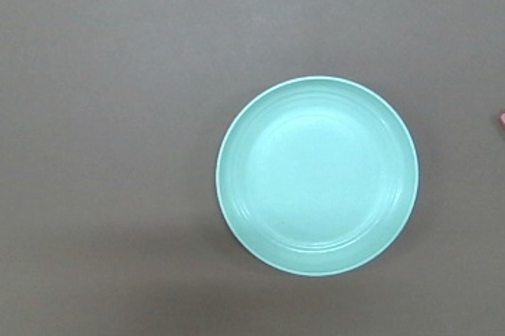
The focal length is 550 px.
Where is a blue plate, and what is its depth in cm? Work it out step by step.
Position in the image: (318, 156)
Edges: (216, 176), (417, 176)
Size in pixels = 417 - 216 = 201 px
Actual size: about 19.7 cm
Distance = focal length * actual size / size in pixels = 550 * 19.7 / 201 = 53.9 cm
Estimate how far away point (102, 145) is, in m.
0.569
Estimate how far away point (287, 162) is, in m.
0.556
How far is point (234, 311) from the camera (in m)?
0.578
